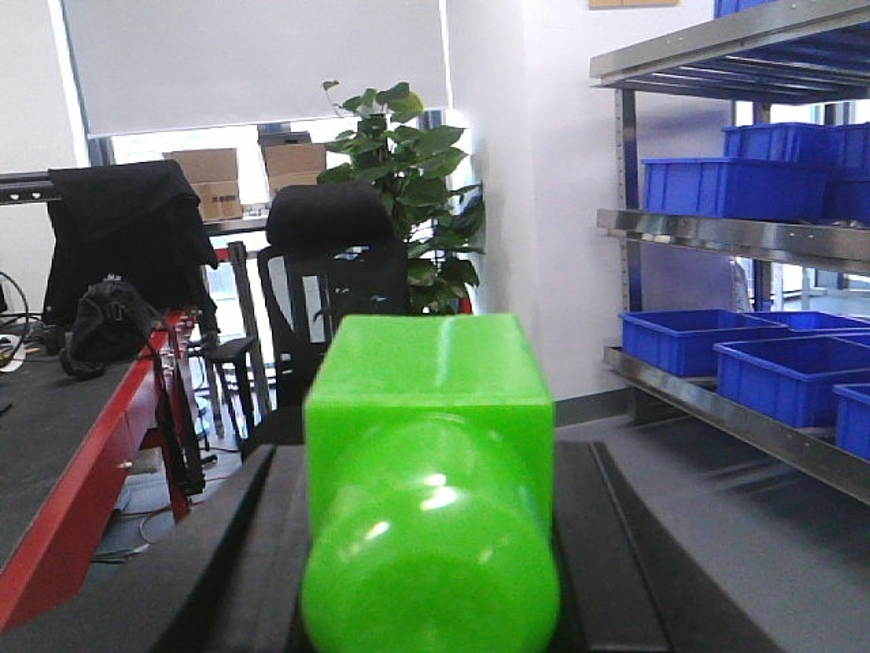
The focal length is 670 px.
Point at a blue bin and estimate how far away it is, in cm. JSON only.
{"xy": [853, 411], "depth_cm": 155.8}
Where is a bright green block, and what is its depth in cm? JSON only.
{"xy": [430, 408], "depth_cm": 8.2}
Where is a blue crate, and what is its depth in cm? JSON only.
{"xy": [786, 377], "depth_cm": 175.0}
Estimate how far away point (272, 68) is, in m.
2.885
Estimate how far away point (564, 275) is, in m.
2.495
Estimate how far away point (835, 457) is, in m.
1.590
